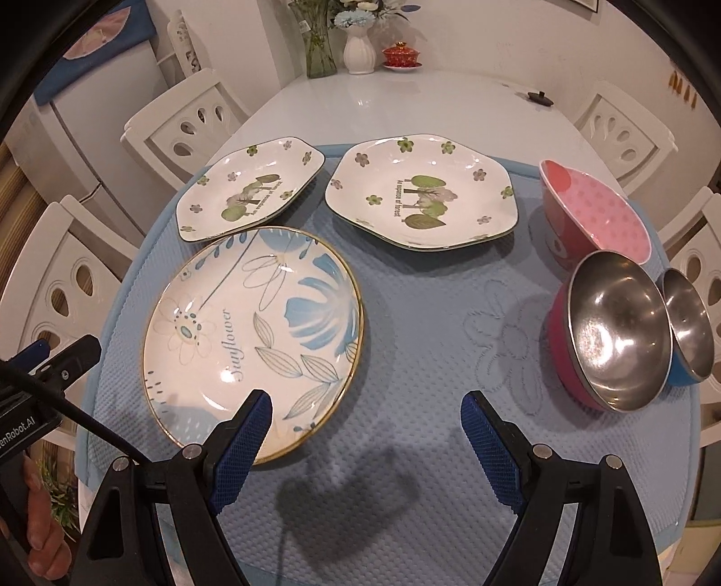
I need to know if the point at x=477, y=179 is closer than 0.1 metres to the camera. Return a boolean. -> False
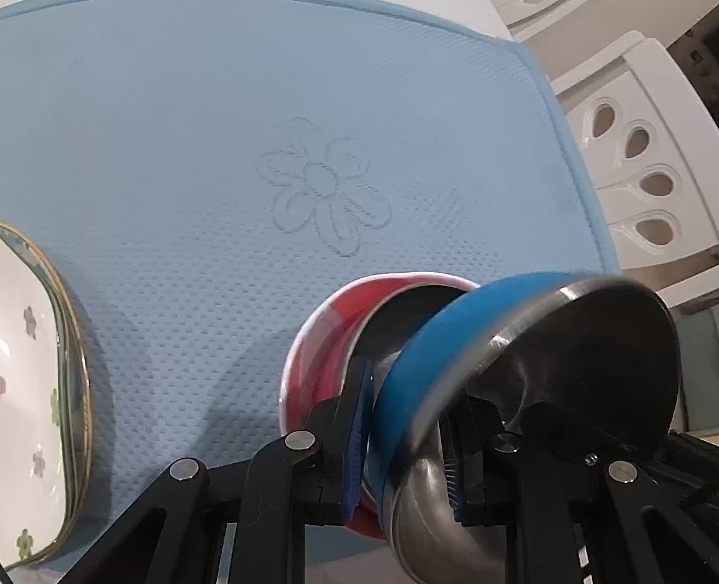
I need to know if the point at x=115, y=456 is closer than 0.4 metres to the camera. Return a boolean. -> True
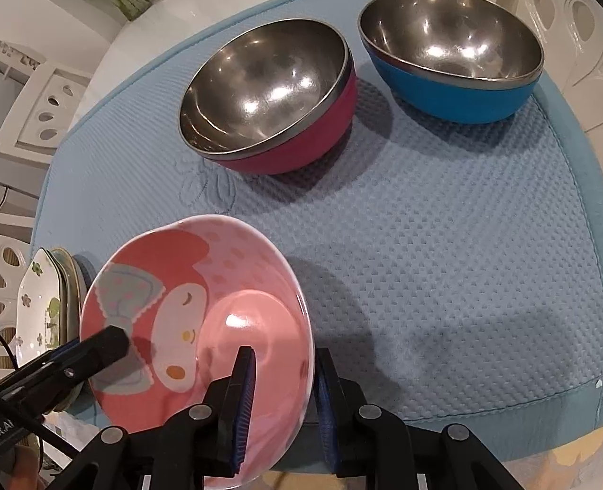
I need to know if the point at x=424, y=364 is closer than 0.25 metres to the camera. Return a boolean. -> True
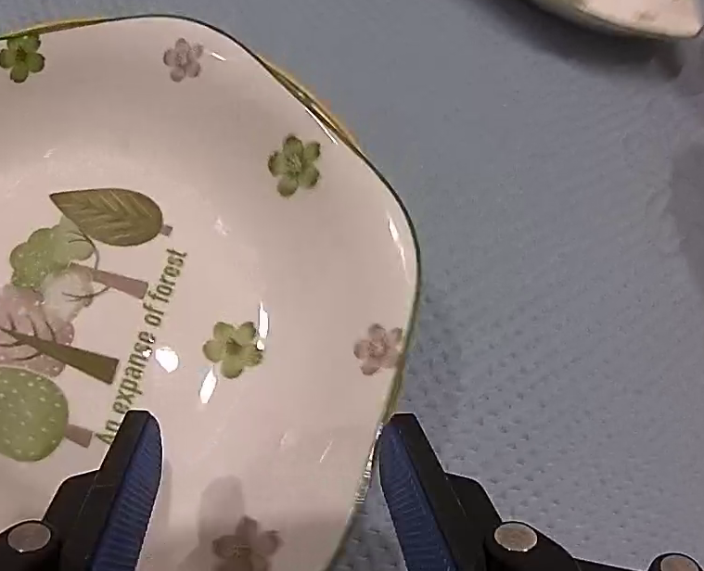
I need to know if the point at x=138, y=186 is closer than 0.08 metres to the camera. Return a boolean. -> False
